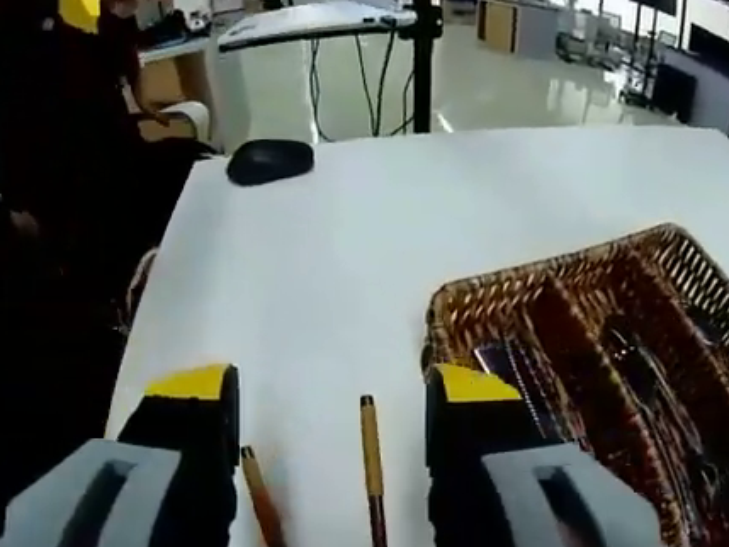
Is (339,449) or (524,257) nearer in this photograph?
(339,449)

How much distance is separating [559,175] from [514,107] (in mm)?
2718

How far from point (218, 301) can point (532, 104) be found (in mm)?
3199

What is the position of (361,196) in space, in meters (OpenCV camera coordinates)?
(-0.003, -0.078, 0.355)

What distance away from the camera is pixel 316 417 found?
199mm

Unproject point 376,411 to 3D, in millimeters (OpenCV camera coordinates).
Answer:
(8, 83, 202)

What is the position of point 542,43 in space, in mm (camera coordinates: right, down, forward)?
(2495, -2885, 3601)

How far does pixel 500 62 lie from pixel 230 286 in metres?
4.489

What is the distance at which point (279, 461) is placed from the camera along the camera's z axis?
0.176 meters

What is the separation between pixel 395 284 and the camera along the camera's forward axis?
0.274 m

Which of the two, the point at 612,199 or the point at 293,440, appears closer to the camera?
the point at 293,440

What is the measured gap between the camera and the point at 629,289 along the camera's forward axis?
0.224 m

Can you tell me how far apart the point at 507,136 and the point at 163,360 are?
47.4 cm

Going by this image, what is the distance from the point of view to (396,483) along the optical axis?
17.1 centimetres

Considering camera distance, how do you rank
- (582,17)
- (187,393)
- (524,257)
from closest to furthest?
(187,393) < (524,257) < (582,17)

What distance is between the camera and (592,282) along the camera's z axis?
0.241 meters

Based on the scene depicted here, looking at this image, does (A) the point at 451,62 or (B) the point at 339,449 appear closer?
(B) the point at 339,449

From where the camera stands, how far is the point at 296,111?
8.328 ft

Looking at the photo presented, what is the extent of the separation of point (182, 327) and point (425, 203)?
0.812 ft

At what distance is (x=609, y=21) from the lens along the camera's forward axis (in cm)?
333.8

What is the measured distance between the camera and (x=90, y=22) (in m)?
0.077

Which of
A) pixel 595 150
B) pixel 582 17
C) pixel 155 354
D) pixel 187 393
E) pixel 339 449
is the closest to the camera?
pixel 187 393

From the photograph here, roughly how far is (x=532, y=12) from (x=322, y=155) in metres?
4.771
